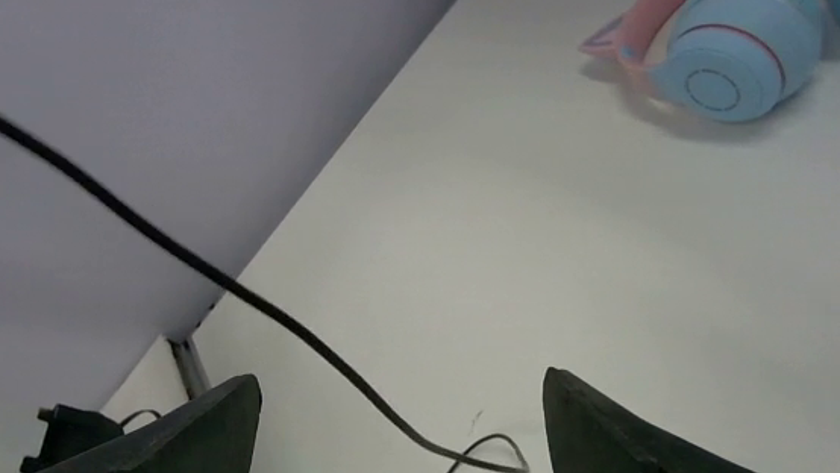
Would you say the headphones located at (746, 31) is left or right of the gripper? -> That's right.
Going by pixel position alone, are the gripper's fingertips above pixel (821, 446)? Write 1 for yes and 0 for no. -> 1.
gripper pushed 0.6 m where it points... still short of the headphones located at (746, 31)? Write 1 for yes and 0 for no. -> 0
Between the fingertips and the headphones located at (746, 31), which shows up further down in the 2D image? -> The fingertips are further down in the 2D image.
